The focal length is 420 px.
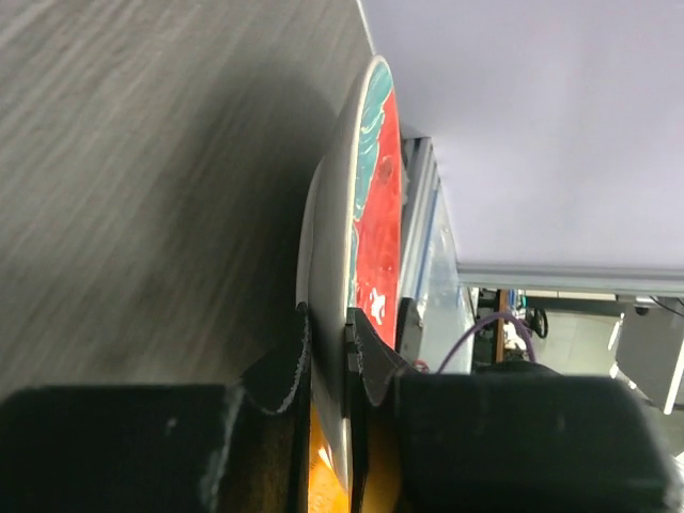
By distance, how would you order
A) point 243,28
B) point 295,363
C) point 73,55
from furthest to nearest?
point 243,28 > point 73,55 > point 295,363

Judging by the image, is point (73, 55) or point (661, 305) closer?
point (73, 55)

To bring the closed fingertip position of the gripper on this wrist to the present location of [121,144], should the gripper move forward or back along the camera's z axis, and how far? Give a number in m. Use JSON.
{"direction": "back", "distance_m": 0.023}

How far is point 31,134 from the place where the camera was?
0.103m

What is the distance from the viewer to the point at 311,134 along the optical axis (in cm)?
23.8

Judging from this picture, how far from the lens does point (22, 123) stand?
0.102 meters

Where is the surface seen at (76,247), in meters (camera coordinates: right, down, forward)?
(-0.073, -0.003, 0.114)

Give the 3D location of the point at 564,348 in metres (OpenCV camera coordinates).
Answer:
(1.977, 0.803, 3.713)

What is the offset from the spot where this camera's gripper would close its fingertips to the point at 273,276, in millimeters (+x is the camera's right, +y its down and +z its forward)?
(-31, -10, 55)

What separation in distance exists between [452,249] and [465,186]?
0.403ft

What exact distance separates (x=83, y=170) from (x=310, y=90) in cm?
14.9

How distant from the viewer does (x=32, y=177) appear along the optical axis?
104mm

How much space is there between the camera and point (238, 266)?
0.180 metres

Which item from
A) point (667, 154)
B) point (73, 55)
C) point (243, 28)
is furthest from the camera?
point (667, 154)

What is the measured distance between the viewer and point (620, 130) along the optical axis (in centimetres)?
45.2

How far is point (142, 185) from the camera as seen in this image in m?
0.134

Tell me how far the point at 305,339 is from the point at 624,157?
519 mm

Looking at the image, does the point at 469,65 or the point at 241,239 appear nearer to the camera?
the point at 241,239

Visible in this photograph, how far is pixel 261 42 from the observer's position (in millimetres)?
192

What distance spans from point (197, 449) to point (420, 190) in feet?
1.555

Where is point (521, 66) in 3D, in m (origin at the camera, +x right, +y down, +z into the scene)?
(0.179, -0.193, 0.418)

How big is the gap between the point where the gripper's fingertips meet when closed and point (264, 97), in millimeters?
109

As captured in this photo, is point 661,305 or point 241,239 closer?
point 241,239

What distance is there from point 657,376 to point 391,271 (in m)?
0.864

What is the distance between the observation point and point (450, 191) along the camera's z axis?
595 millimetres

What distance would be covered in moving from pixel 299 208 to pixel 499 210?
454mm

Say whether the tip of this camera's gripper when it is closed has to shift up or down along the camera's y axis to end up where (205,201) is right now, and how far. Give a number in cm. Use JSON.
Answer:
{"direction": "up", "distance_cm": 4.0}
